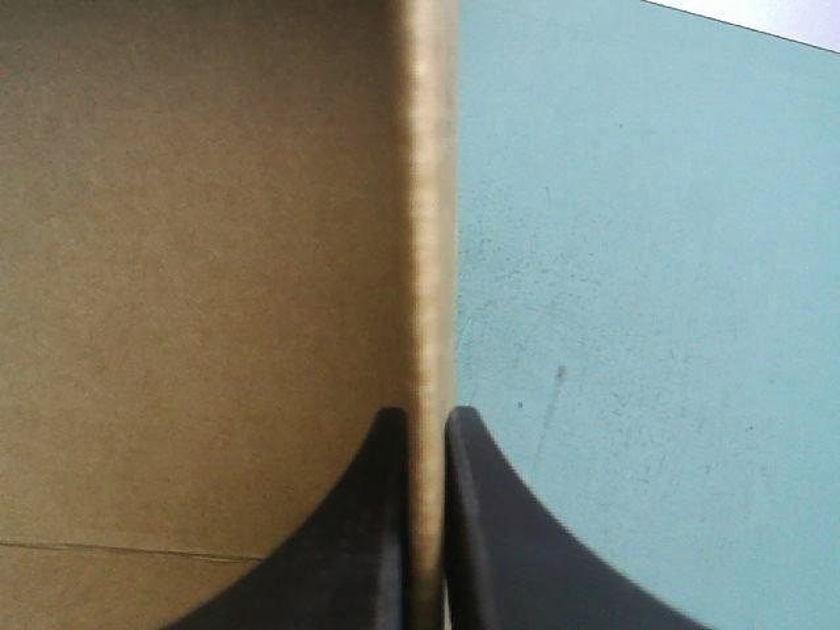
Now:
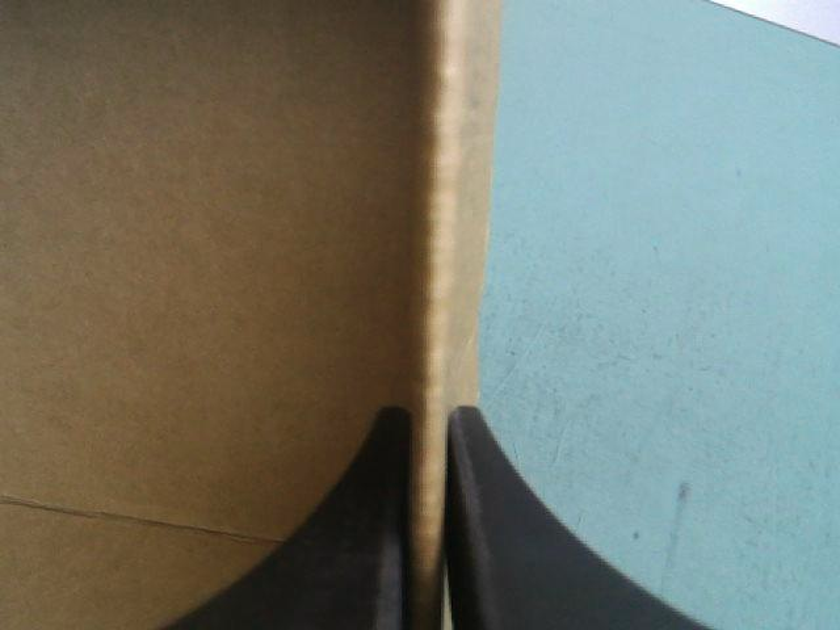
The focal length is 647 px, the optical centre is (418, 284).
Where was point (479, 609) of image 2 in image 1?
on the gripper
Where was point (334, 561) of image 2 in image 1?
on the gripper
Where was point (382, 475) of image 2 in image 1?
on the gripper
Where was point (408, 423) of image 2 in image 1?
on the gripper
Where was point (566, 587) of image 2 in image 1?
on the gripper
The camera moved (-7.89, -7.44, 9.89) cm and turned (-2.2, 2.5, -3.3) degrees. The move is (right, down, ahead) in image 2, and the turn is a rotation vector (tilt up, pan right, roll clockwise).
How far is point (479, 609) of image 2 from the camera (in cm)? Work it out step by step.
In image 1: it moves with the camera, so can't triangulate
Estimated depth ≈ 6.3 cm
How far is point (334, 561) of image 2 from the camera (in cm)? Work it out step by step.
In image 1: it moves with the camera, so can't triangulate
Estimated depth ≈ 7.2 cm
